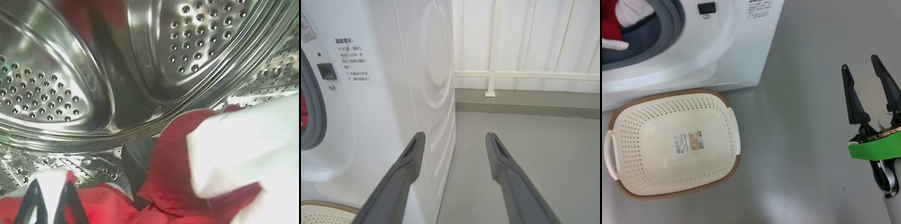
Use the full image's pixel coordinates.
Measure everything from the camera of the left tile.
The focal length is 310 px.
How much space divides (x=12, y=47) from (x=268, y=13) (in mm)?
299

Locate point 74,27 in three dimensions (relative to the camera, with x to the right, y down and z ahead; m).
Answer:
(-0.092, -0.106, 0.389)

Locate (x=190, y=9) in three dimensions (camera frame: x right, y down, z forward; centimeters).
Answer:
(4.3, -11.7, 40.3)

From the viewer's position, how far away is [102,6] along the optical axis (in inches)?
14.89

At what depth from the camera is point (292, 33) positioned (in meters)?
0.395

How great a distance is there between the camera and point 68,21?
0.384m

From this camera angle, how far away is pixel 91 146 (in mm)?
412

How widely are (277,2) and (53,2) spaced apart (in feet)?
0.813

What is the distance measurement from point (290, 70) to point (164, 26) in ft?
0.468

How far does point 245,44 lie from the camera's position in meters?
0.418

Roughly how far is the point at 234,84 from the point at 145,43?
0.389ft

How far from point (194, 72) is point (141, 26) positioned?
91 millimetres

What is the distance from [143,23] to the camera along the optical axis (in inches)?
15.60

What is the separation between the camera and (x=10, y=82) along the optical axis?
0.395 m

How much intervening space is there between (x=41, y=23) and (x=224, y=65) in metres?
0.231

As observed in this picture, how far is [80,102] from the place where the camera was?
0.427 metres

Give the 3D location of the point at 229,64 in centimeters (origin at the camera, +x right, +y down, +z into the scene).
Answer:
(9.2, -5.5, 42.6)

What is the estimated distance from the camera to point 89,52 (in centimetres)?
40.5

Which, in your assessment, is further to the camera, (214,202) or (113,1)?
(113,1)
